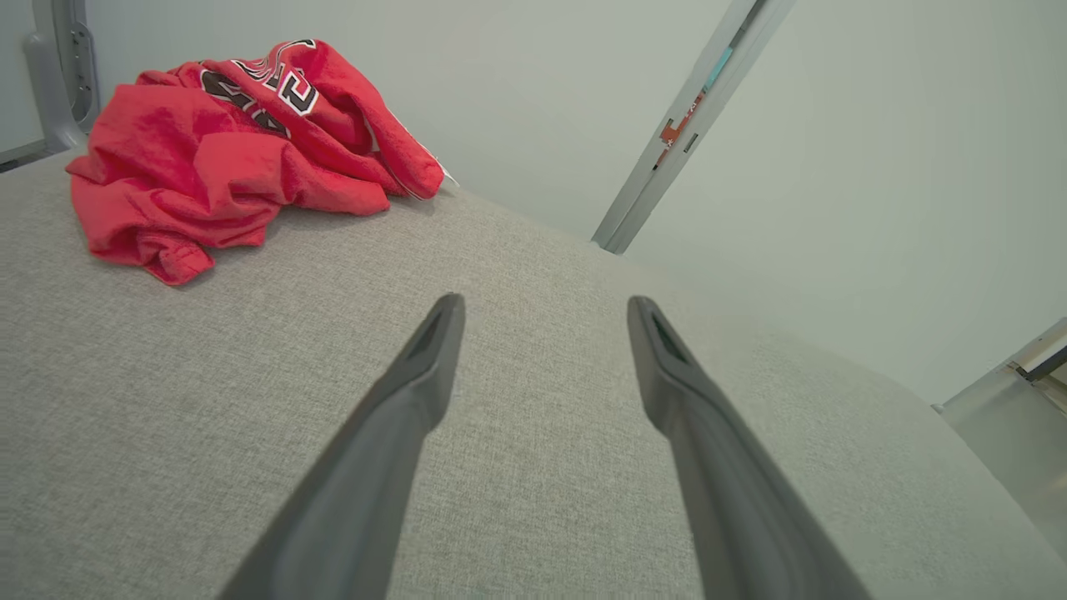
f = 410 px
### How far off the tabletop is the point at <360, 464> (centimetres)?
13.7

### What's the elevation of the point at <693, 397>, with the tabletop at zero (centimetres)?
15.7

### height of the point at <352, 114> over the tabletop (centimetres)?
6.0

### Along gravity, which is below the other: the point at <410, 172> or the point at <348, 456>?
point at <410, 172>

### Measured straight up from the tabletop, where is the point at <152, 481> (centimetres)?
0.0

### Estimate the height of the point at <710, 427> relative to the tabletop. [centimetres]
15.8

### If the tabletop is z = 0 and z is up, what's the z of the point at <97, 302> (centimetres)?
0.0

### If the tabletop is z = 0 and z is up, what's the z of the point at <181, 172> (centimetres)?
3.5

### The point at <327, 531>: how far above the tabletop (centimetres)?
13.7

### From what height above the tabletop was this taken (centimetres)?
20.4

